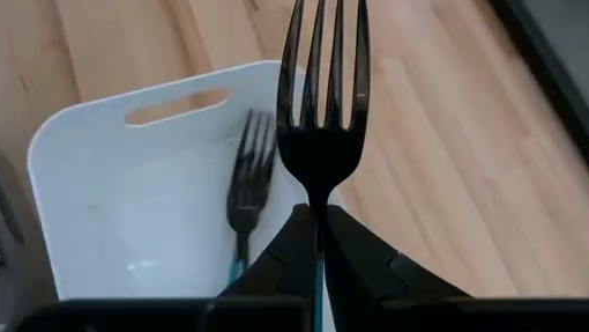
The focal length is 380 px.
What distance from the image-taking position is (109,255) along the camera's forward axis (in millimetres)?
224

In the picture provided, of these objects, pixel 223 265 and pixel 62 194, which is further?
pixel 223 265

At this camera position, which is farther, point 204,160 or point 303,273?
point 204,160

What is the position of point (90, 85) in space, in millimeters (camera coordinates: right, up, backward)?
(-142, 56, -257)

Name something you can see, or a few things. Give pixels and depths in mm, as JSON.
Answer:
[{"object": "white tray", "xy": [95, 164], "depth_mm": 216}, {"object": "dark-tined fork", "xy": [320, 156], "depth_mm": 99}]

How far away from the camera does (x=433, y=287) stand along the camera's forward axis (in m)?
0.063

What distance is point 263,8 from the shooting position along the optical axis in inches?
12.32

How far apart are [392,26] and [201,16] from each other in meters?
0.170

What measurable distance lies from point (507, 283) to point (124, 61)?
330mm

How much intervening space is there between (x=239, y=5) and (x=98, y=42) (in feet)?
0.373

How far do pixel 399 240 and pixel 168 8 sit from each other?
0.822ft

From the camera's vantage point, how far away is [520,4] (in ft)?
1.212

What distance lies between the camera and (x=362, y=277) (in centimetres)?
6.9

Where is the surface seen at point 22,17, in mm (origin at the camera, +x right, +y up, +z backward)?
(-194, 105, -260)

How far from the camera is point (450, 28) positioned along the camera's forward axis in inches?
14.15

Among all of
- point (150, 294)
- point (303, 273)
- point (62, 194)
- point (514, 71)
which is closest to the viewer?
point (303, 273)

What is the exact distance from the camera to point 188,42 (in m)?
0.286

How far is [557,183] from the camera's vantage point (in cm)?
33.1
